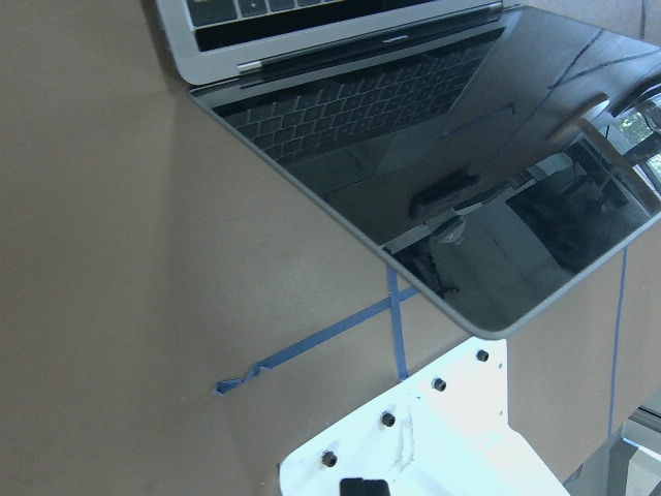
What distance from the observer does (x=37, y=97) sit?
22.5 centimetres

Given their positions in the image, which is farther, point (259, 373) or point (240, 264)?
point (259, 373)

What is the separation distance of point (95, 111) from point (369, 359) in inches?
10.47

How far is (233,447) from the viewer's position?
334 millimetres

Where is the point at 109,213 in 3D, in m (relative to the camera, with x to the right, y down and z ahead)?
(-0.117, -0.020, 0.255)

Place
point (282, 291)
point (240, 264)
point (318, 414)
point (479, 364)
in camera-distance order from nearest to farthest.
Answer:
point (240, 264)
point (282, 291)
point (318, 414)
point (479, 364)

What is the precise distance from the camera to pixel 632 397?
0.746 m

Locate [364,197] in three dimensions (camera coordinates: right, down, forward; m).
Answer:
(0.013, -0.021, 0.187)

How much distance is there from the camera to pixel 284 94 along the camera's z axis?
0.842 ft

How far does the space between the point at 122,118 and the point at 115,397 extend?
15.7 cm

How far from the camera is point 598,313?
0.615 m

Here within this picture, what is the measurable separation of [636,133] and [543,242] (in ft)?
0.351

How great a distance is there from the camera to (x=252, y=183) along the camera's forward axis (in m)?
0.299

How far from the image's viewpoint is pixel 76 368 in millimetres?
262

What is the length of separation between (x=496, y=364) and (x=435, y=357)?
8.0cm

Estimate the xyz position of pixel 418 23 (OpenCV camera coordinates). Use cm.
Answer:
(6.1, -15.9, 33.6)

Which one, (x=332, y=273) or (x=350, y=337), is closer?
(x=332, y=273)

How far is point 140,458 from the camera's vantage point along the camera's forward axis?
0.969 feet

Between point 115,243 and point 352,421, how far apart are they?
23.5 centimetres

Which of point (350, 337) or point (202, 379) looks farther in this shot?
point (350, 337)

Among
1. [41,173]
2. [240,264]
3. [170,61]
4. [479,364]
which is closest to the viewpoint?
[41,173]

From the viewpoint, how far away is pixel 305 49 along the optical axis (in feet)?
0.952

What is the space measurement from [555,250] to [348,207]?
0.075 m
